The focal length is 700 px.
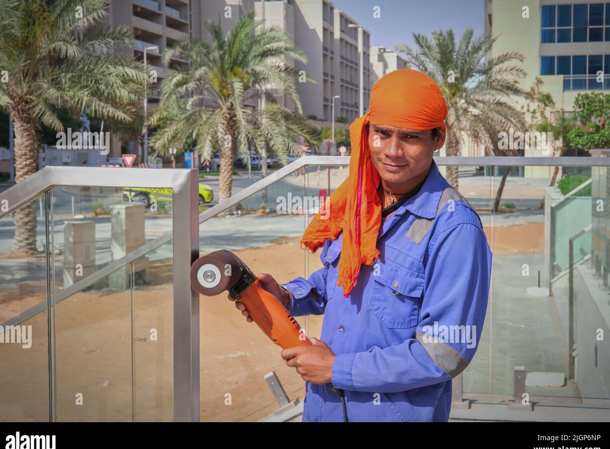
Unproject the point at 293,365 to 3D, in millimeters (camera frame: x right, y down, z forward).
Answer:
(-27, 331, 1635)

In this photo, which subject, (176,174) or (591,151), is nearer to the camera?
(176,174)

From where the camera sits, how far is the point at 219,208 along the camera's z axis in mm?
3794

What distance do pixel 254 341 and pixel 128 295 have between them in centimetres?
236

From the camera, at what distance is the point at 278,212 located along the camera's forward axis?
4641mm

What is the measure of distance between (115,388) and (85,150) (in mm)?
36757

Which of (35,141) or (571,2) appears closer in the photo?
(35,141)

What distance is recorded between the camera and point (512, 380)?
3.90 meters

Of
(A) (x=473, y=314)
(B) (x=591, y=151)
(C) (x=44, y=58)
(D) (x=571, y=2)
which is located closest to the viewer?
(A) (x=473, y=314)

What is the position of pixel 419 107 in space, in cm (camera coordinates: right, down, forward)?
(25, -25, 153)

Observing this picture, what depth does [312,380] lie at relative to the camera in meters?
1.59

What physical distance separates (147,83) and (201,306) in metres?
10.7

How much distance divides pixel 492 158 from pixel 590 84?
40100 millimetres

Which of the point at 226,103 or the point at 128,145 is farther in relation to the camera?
the point at 128,145

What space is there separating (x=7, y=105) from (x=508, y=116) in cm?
1261

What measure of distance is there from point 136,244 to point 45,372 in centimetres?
68

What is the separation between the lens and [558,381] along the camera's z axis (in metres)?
4.05

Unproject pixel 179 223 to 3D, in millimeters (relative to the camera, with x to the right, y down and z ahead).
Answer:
(-299, -2, 1670)

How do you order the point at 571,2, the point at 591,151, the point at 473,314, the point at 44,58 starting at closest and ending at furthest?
the point at 473,314 → the point at 591,151 → the point at 44,58 → the point at 571,2

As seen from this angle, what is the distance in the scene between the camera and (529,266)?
3936mm

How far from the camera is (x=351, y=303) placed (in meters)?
1.65

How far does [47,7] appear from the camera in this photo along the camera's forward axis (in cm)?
1284

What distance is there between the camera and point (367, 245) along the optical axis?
1.60 meters
